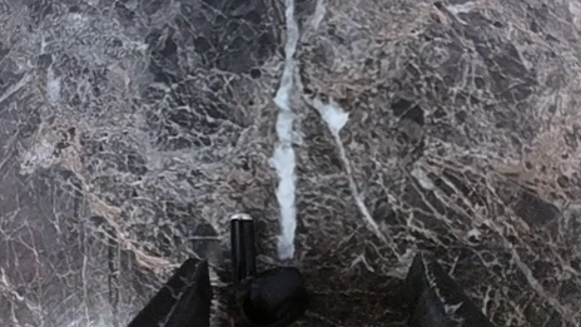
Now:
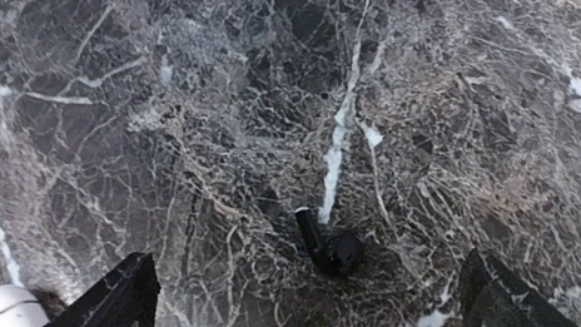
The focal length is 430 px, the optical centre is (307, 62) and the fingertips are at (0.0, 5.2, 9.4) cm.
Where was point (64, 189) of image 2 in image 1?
out of view
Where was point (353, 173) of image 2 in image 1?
[316, 176]
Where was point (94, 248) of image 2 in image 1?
out of view
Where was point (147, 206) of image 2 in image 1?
[57, 271]
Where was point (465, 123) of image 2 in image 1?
[461, 70]
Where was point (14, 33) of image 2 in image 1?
out of view
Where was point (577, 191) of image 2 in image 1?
out of view
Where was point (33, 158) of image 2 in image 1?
out of view
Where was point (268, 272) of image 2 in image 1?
out of view
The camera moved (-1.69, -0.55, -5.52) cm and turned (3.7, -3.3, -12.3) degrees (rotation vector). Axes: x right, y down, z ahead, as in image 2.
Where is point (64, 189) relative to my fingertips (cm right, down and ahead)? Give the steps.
Match in image 1: out of view, so can't triangulate
Depth ~ 16.5 cm
Right of the camera ~ -10.8 cm
Down from the camera ~ 5.7 cm
Offset = (right, down, depth) - fingertips = (-10.8, 5.7, 16.5) - (0.0, 5.2, 9.4) = (-10.8, 0.5, 7.1) cm
Between the fingers? no
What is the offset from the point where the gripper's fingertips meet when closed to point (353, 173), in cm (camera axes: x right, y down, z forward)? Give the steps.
Match in image 1: (316, 176)
Lens distortion: small
Without the rotation = (316, 176) rotated by (-3.7, 3.3, 12.3) degrees = (313, 208)
Disparity in x = 313 - 353 = -40 px
Pixels from centre = 313 - 307 = 6 px
Depth = (focal length * move right - pixels from centre * move ahead) / disparity = (430 * (-1.69) - 6 * (-5.52)) / (-40) = (-726.7 - (-33.12)) / (-40) = -693.58 / (-40) = 17.3 cm
Right of the camera = (x - centre x) * depth / focal length = (353 - 307) * 17.3 / 430 = 1.9 cm
Down from the camera = (y - centre y) * depth / focal length = (173 - 62) * 17.3 / 430 = 4.5 cm
Offset = (right, down, depth) - fingertips = (1.9, 4.5, 17.3) - (0.0, 5.2, 9.4) = (1.9, -0.7, 7.9) cm
Between the fingers? no
